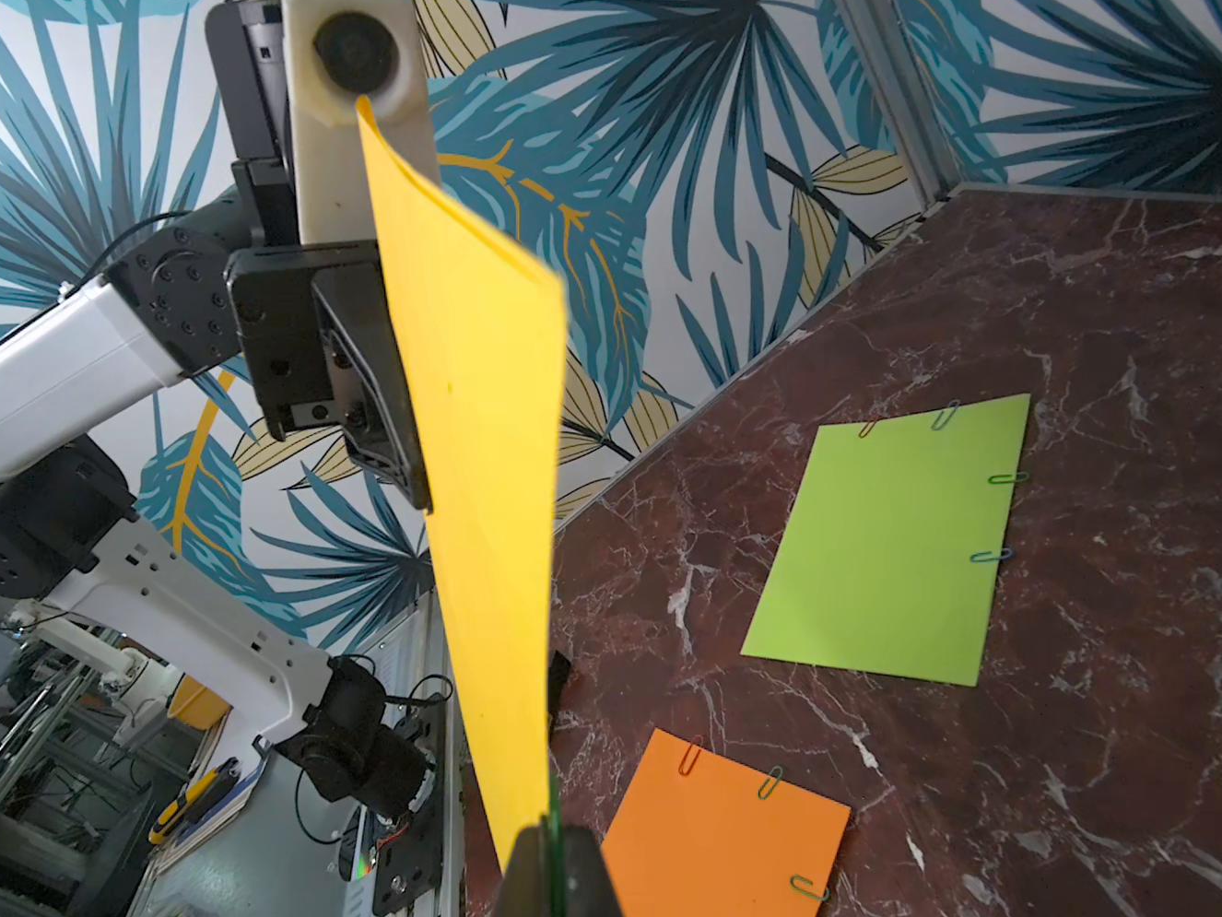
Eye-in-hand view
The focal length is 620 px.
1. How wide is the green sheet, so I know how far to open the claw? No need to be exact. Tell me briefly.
Probably around 15 centimeters.
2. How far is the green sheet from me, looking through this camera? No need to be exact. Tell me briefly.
Close to 42 centimeters.
